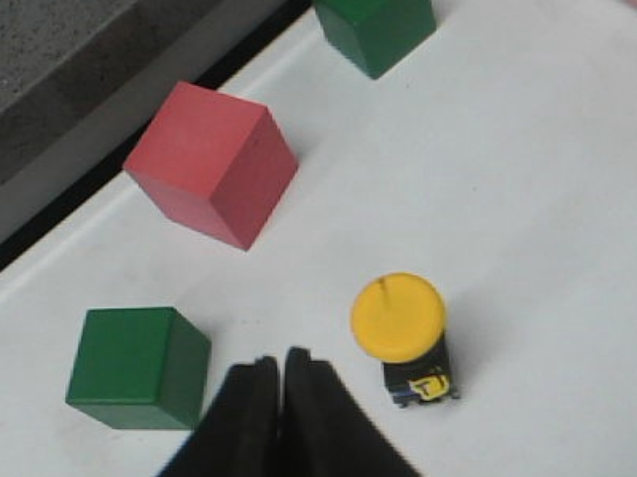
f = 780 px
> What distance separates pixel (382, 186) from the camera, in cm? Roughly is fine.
Roughly 43 cm from the viewpoint.
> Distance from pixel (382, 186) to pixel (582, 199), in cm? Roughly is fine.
That's roughly 10 cm.
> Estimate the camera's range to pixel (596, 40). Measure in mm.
I'd say 431 mm.
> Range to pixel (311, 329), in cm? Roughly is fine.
Roughly 40 cm.
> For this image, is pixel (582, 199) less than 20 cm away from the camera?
No.
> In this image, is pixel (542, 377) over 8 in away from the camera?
Yes.
